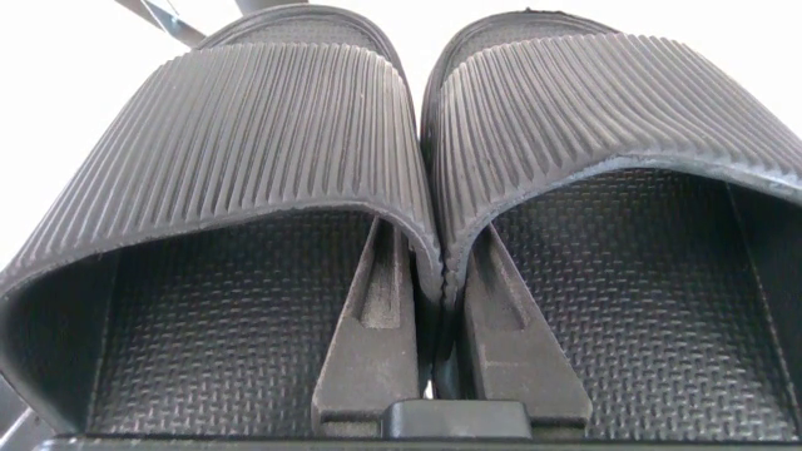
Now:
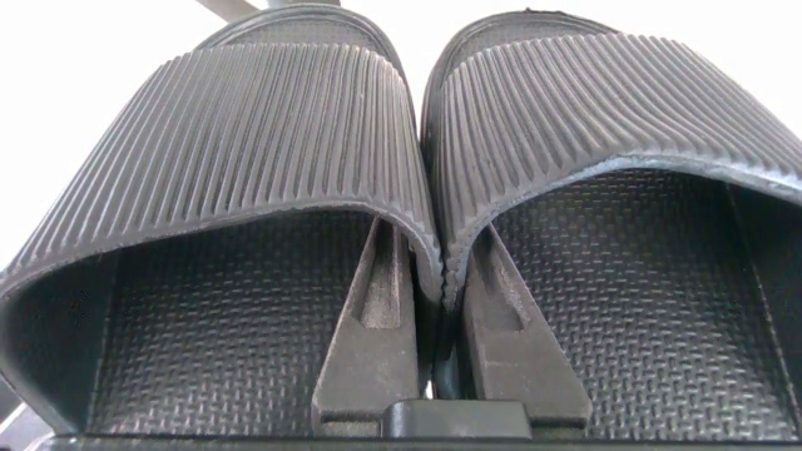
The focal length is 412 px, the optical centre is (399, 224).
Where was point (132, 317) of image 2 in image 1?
on the gripper
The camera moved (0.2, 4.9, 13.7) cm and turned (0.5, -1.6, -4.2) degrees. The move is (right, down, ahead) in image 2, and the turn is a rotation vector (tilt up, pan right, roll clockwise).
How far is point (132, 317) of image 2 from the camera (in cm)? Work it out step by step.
Match in image 1: it moves with the camera, so can't triangulate
Depth ≈ 10.0 cm
